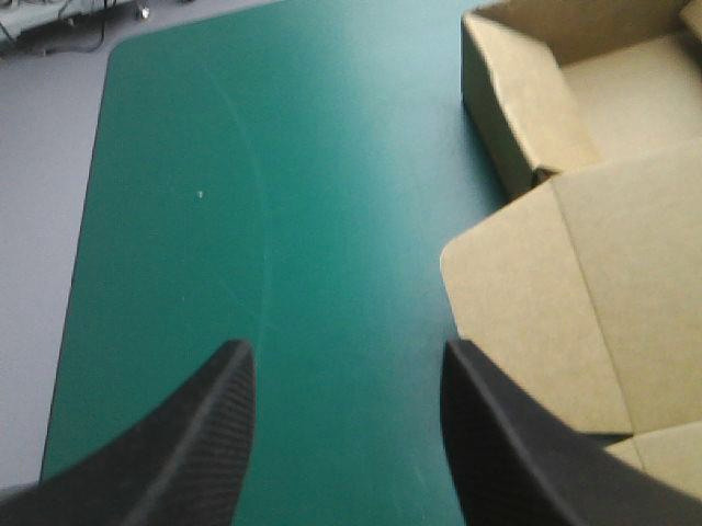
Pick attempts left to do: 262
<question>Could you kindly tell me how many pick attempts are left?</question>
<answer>262 pick attempts</answer>
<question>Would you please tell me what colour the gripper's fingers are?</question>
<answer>The gripper's fingers are black.</answer>
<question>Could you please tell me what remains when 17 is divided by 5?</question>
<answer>A remainder of 2</answer>
<question>Pick the nearer of the box at x=614, y=274 and pixel x=201, y=112.</question>
<answer>box at x=614, y=274</answer>
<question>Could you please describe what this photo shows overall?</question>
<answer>An open cardboard box with its flaps folded out sits at the right of a mostly bare, dark green surface. Two dark, blurry gripper fingers reach in from the bottom edge. A pale grey area is visible on the left, with what looks like a dark cable in the top corner.</answer>
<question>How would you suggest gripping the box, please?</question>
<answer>Gently pinch one side wall.</answer>
